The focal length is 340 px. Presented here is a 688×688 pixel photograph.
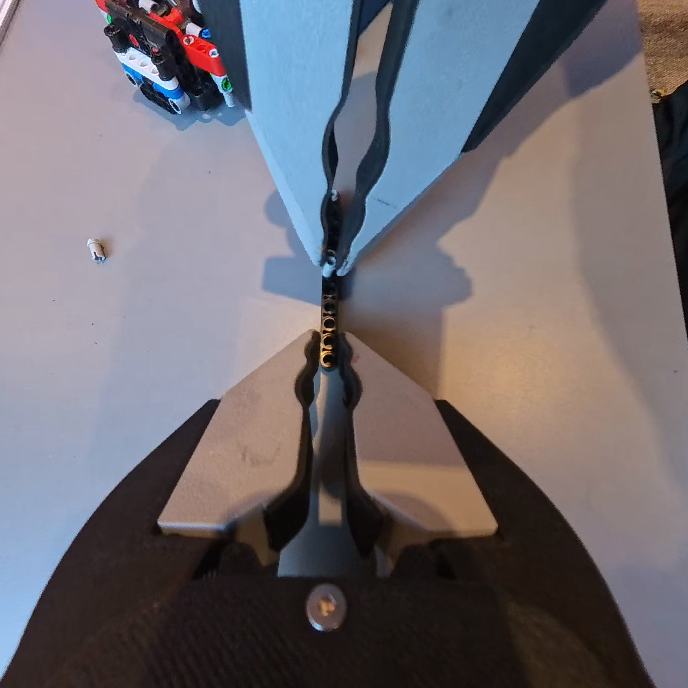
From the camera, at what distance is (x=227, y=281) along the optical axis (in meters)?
0.164

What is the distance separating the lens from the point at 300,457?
76 mm

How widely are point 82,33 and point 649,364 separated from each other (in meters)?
0.349

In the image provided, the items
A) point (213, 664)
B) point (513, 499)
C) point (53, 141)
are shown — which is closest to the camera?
point (213, 664)

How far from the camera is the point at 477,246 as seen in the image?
17.0 centimetres

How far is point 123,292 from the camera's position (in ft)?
0.529

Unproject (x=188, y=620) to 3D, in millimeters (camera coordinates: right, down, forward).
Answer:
(-22, 39, 45)

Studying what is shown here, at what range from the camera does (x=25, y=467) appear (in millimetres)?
137

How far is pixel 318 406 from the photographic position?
14.7 centimetres

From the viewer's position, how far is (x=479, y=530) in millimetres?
63

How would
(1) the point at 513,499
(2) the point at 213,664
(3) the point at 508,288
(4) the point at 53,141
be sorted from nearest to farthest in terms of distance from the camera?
(2) the point at 213,664 < (1) the point at 513,499 < (3) the point at 508,288 < (4) the point at 53,141

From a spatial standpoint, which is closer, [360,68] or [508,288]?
[508,288]

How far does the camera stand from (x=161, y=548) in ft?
0.187

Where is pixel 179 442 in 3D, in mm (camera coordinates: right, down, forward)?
(-39, 24, 79)

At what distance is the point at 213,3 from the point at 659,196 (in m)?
0.206

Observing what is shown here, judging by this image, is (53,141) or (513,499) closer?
(513,499)

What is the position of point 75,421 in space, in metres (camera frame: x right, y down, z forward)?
(-0.117, 0.034, 0.143)

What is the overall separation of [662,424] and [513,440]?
0.202 feet

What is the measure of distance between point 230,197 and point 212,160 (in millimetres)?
25

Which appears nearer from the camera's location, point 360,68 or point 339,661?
point 339,661

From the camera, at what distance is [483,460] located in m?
0.077

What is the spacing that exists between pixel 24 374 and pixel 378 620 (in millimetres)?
183

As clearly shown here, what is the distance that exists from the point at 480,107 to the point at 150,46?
0.551ft
